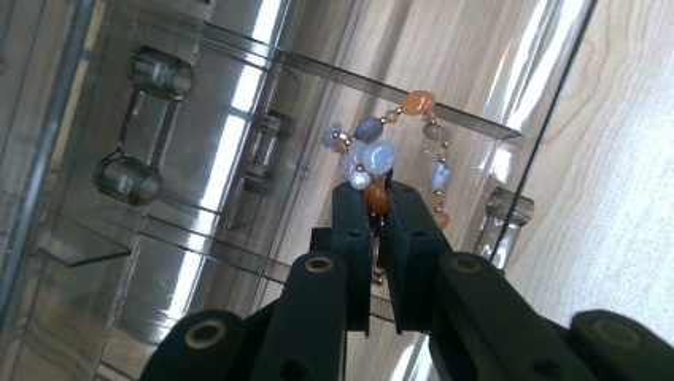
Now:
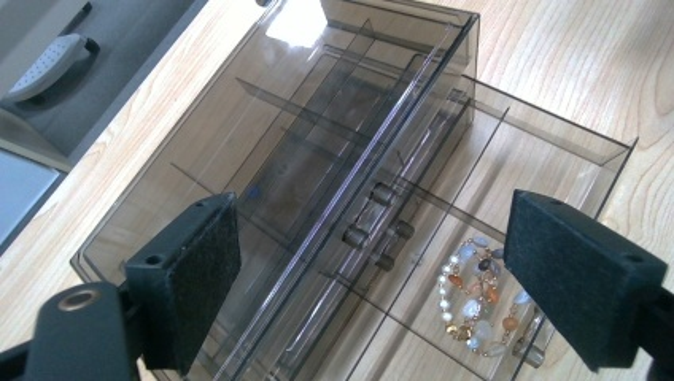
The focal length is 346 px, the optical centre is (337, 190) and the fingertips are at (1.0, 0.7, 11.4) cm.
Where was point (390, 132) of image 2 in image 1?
out of view
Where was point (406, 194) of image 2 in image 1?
[273, 66]
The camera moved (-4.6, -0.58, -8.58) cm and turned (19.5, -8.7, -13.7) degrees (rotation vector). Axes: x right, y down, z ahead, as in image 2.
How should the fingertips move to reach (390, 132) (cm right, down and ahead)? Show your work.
Same point in image 1: out of view, so can't triangulate
Depth: about 16.5 cm
Right of the camera = (x - centre x) * depth / focal length = (390 - 337) * 16.5 / 346 = 2.5 cm
Down from the camera = (y - centre y) * depth / focal length = (132 - 190) * 16.5 / 346 = -2.8 cm
From the fingertips = (right, down, depth) - fingertips = (2.5, -2.8, 16.5) - (1.0, 0.7, 11.4) = (1.5, -3.5, 5.1) cm
If I closed now, would that point be between the fingertips? no
